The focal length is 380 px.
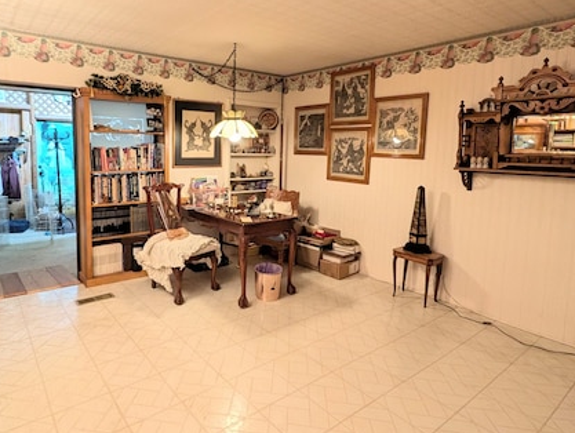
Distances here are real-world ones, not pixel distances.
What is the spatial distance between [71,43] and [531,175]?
446 cm

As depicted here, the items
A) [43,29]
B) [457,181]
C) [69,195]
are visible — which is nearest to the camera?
[43,29]

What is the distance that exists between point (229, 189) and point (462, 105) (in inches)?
111

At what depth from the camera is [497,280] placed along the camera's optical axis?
3.84 metres

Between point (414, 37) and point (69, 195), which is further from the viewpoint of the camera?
point (69, 195)

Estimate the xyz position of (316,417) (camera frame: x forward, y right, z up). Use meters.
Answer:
(2.32, 0.14, -1.13)

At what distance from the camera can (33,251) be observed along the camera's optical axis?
5142mm

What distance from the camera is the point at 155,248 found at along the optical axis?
12.3 ft

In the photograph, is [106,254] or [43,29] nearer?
[43,29]

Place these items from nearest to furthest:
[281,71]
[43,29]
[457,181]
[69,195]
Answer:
[43,29] → [457,181] → [281,71] → [69,195]

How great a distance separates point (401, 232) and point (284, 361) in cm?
224

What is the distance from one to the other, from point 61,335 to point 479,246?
3777 mm

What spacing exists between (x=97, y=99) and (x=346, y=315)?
131 inches

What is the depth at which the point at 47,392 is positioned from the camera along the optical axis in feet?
7.40

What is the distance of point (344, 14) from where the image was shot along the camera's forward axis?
2.96 meters

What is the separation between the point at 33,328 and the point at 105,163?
5.77 feet

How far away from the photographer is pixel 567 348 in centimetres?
348

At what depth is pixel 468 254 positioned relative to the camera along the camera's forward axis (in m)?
4.00

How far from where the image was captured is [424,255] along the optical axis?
4.02 m

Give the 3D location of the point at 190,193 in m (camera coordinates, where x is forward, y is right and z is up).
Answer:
(4.62, -1.22, 0.29)

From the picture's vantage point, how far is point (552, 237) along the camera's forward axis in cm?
350

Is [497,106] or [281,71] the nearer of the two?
[497,106]

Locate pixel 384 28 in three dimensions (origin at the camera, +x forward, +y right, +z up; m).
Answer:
(3.37, 0.82, 1.66)
